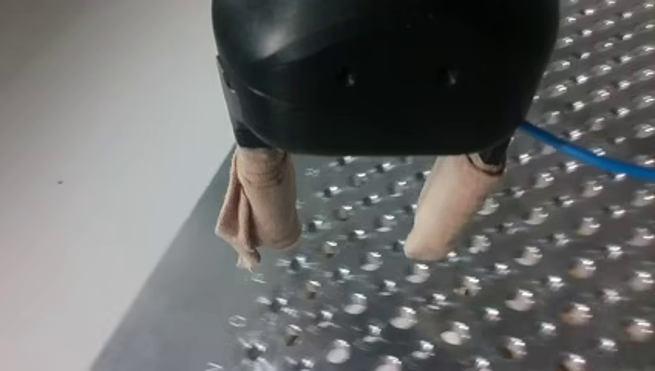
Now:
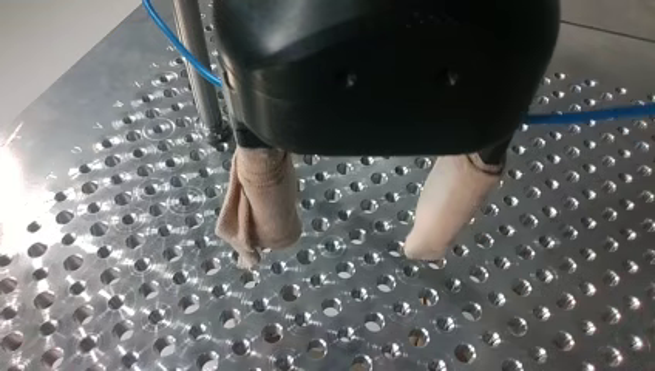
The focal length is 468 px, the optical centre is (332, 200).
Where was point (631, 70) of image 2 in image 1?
out of view
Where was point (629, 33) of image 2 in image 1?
out of view
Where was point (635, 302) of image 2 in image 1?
out of view
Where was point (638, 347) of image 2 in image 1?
out of view
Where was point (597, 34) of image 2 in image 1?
out of view
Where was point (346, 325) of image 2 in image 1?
out of view
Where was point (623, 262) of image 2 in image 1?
out of view
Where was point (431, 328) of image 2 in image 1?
out of view
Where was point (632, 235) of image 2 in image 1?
out of view
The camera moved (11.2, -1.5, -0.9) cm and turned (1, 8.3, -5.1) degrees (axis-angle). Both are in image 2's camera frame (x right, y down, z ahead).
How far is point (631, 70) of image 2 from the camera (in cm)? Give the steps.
In image 1: out of view, so can't triangulate
Depth by eye ≈ 32.5 cm
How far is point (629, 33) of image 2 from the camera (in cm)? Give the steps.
In image 1: out of view, so can't triangulate
Depth by eye ≈ 35.2 cm
